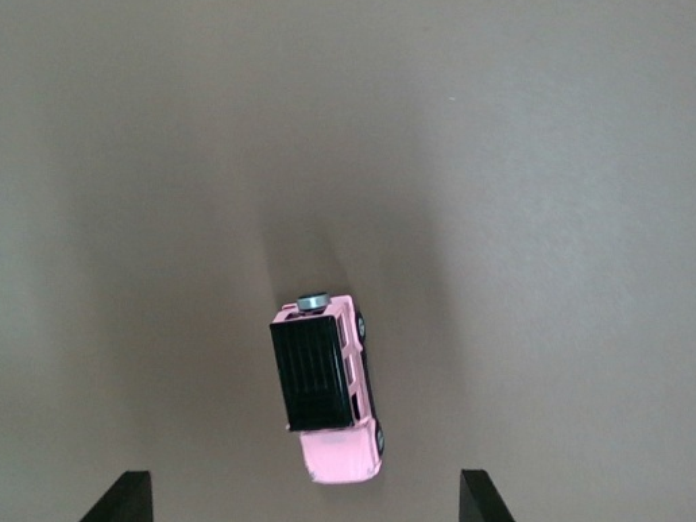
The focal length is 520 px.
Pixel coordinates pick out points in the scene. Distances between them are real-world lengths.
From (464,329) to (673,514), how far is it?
0.585 ft

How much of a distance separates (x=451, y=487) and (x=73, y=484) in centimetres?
31.1

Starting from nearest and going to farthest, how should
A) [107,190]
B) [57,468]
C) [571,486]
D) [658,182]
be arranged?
1. [658,182]
2. [571,486]
3. [107,190]
4. [57,468]

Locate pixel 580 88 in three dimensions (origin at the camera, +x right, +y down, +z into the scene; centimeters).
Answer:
(14.1, -10.5, 32.2)

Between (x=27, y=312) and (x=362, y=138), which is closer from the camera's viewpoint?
(x=362, y=138)

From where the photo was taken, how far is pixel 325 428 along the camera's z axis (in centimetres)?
31.8

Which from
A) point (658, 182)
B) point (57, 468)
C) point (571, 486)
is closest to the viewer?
point (658, 182)

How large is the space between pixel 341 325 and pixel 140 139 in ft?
0.678

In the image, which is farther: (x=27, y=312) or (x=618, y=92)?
(x=27, y=312)

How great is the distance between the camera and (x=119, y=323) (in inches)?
15.81

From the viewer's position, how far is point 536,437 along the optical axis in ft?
1.132

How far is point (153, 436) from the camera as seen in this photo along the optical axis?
40.4cm

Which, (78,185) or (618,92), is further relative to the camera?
(78,185)

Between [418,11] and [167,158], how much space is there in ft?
0.655

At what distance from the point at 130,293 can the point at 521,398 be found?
295mm

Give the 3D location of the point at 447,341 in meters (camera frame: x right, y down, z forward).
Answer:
(0.067, 0.055, 0.352)

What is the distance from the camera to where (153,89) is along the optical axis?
1.241 ft

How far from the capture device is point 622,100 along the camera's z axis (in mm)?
318

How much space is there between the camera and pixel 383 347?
361mm

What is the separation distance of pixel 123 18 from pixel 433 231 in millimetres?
270

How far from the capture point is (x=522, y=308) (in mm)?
340

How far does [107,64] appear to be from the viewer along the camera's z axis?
0.383 metres

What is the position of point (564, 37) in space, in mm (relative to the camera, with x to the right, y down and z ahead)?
(131, -135, 322)
